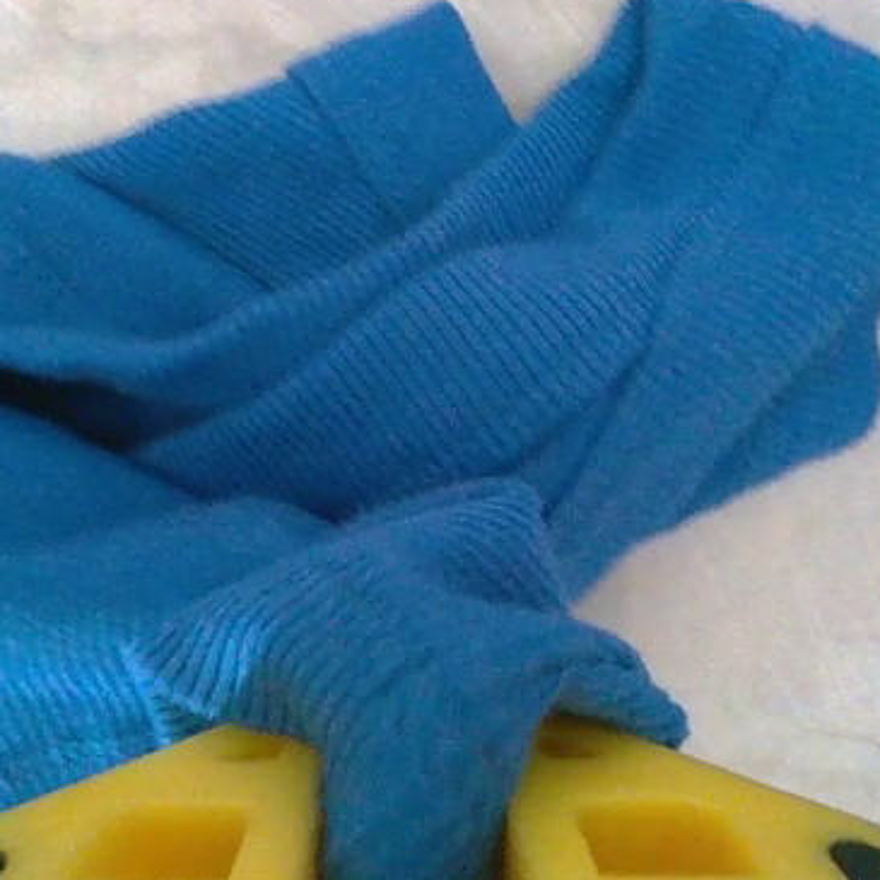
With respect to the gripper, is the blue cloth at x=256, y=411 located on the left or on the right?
That's left.

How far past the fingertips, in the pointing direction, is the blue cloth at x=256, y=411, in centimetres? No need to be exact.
I'd say 4 centimetres.

